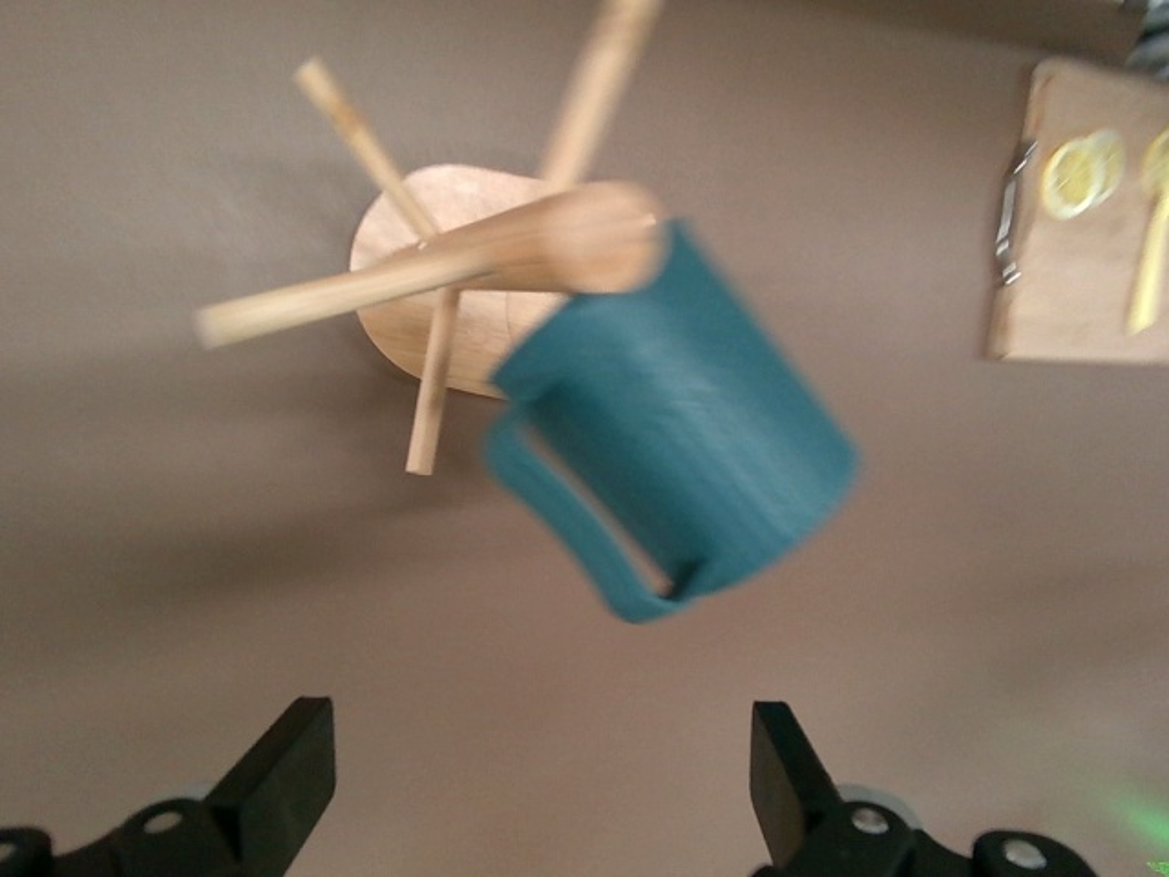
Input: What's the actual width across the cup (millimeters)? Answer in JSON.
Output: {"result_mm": 81}
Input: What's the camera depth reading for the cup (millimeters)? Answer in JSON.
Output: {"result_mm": 193}
